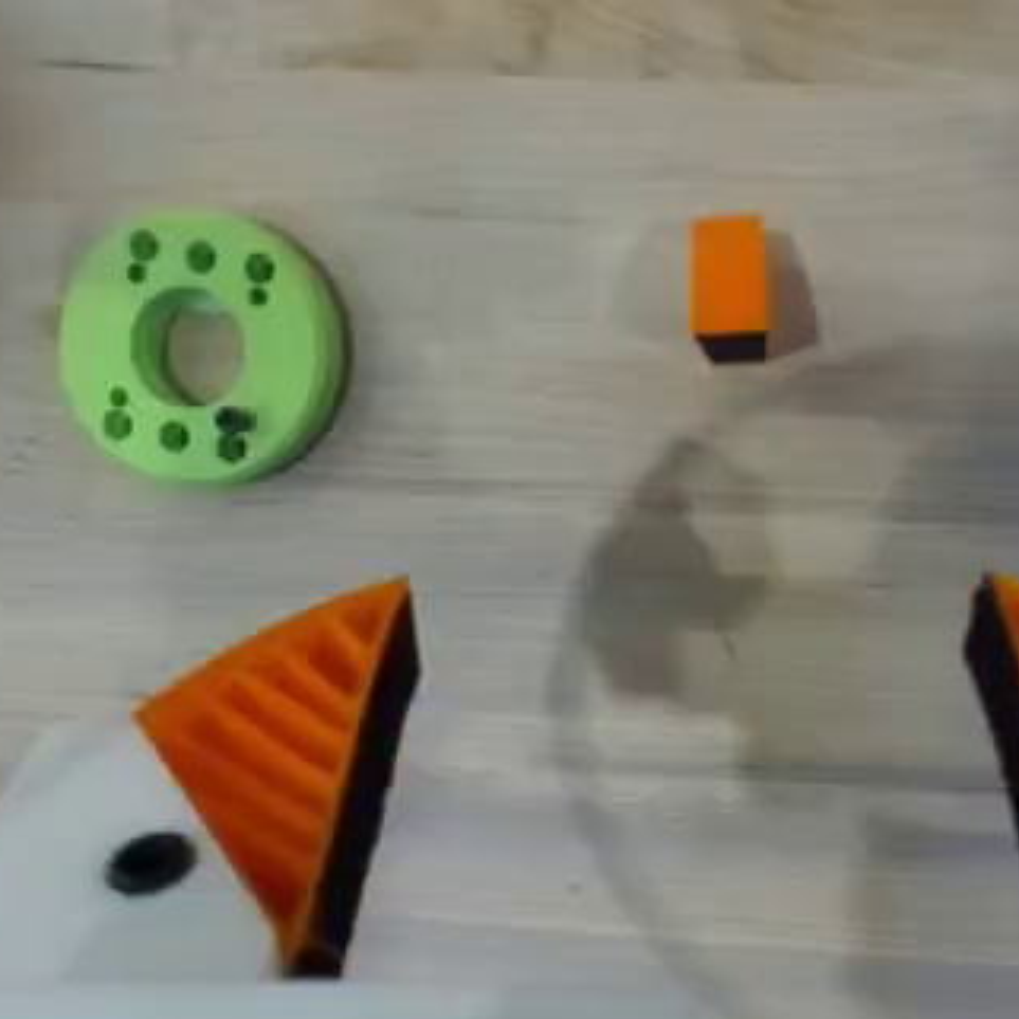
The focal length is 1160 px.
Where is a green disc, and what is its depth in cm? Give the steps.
Location: (179, 258)
Endpoints: (61, 349), (344, 349)
Size in pixels = 344 - 61 = 283 px
Physical size: about 9.1 cm
Depth = focal length * physical size / size in pixels = 1160 * 9.1 / 283 = 37.3 cm
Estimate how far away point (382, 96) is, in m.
0.379
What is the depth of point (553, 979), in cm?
39.7
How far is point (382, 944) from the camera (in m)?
0.402
